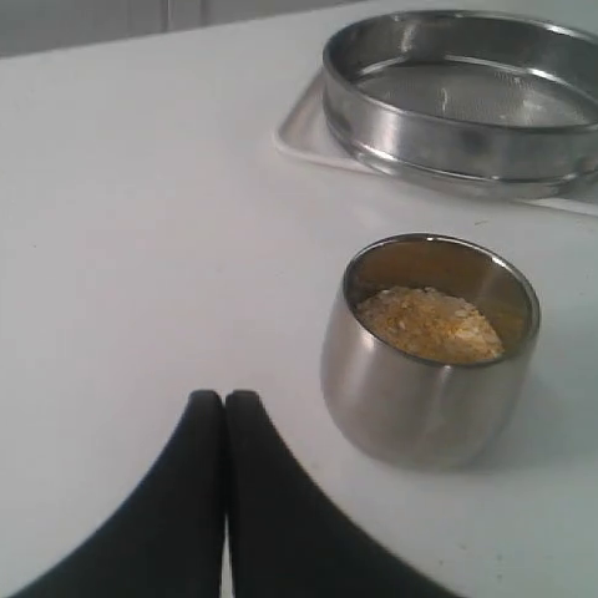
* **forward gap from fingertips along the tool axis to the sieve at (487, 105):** 375 millimeters
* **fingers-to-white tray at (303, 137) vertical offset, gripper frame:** Up: 6 millimeters
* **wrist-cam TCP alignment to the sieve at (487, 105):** Right: 203 millimeters, up: 26 millimeters
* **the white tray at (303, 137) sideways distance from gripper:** Right: 64 millimeters
